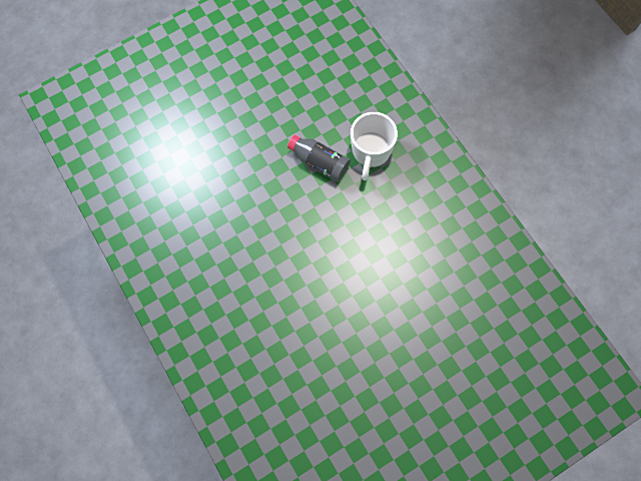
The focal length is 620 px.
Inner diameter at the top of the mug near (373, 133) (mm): 78
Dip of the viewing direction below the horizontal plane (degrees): 73
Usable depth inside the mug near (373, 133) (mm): 65
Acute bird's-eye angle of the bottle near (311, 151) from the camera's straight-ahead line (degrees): 54
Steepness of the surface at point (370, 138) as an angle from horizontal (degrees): 1
